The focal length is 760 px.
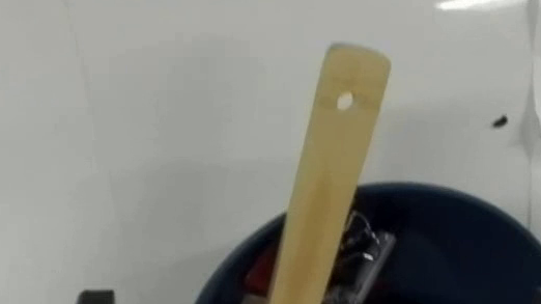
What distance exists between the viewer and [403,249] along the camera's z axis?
38.6 centimetres

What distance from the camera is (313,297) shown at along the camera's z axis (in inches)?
11.96

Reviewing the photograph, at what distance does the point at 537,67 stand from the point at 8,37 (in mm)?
248

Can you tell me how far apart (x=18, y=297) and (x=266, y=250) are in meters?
0.14

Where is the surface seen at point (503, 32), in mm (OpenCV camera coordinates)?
(107, -55, 379)

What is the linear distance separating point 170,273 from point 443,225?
0.13 m

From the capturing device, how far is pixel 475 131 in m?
0.39

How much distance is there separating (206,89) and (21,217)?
0.356 ft

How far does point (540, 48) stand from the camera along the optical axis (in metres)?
0.38

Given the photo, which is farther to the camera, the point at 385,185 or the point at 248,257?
the point at 385,185

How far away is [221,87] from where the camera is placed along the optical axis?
0.36 metres

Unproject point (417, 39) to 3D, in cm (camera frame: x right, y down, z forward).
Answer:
(6.7, -5.2, 37.3)

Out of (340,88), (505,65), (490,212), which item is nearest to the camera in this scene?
(340,88)

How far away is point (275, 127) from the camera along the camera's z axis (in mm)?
369

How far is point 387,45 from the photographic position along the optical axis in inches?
14.63

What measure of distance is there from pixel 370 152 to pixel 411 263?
0.06 m

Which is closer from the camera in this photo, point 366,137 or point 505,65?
point 366,137

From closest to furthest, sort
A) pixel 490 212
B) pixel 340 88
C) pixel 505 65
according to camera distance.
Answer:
1. pixel 340 88
2. pixel 490 212
3. pixel 505 65

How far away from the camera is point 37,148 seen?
35.1cm

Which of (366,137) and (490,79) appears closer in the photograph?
(366,137)

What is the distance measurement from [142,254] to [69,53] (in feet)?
0.34

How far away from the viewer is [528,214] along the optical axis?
400 millimetres

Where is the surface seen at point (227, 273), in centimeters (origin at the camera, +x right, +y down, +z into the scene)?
(-1.8, 4.9, 30.6)
